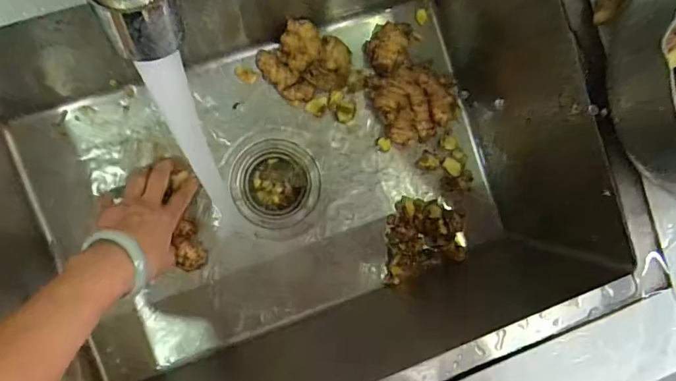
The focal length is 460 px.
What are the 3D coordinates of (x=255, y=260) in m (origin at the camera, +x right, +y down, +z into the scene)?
(-0.103, 0.087, 0.577)

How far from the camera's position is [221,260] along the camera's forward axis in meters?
0.565

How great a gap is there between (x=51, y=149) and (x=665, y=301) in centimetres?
65.1

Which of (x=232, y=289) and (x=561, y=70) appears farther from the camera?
(x=232, y=289)

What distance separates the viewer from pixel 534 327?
15.93 inches

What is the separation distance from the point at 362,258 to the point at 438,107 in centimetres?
21.0

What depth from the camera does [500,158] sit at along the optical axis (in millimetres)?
582

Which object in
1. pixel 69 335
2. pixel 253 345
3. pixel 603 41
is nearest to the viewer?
pixel 69 335

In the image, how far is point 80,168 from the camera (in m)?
0.539

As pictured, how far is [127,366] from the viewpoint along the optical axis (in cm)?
54.3

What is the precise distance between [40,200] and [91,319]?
0.710 ft

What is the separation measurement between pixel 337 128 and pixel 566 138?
260 mm

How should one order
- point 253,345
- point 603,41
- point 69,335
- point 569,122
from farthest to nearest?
point 253,345 > point 569,122 > point 603,41 > point 69,335

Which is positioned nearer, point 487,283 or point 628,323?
point 628,323

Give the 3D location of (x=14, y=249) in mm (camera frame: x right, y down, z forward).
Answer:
(-397, 72, 567)

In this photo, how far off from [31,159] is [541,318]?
1.823 feet

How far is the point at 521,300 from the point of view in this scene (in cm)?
54.8

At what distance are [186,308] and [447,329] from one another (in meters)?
0.322

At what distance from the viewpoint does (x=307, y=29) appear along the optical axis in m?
0.528

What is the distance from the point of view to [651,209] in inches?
16.37

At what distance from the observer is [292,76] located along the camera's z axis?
0.554 metres

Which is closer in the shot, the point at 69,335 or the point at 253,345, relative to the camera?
the point at 69,335

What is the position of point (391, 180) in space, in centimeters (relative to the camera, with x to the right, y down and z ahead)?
(6.8, -1.2, 59.5)
